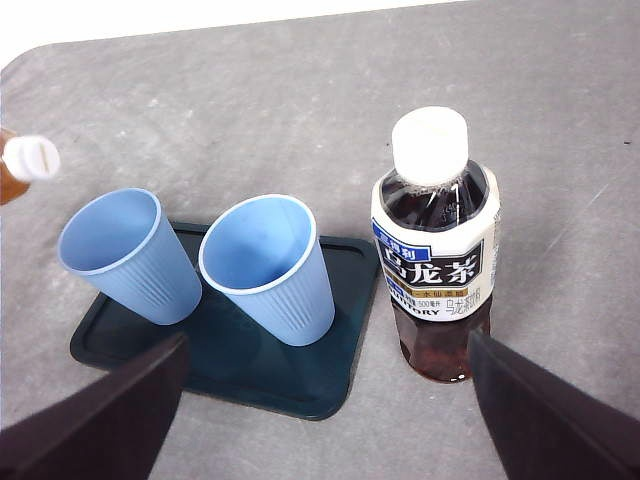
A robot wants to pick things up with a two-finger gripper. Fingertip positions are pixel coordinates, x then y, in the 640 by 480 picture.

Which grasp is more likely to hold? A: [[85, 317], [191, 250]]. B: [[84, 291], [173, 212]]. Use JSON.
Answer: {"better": "B", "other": "slips"}

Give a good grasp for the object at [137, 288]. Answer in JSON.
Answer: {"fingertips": [[82, 288], [174, 212]]}

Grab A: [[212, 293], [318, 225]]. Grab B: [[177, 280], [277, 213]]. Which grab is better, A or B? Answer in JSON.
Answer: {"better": "A", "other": "slips"}

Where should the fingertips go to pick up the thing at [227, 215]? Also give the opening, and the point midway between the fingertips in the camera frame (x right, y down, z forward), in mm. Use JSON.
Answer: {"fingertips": [[224, 310], [319, 226]], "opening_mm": 90, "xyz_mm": [-38, 20, 320]}

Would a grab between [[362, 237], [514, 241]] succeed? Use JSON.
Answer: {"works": false, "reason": "misses"}

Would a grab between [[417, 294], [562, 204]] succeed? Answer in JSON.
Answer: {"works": false, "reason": "misses"}

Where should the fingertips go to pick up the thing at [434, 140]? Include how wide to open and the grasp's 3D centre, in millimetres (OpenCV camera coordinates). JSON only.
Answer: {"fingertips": [[365, 198], [511, 193]], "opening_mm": 63, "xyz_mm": [48, -19, 203]}

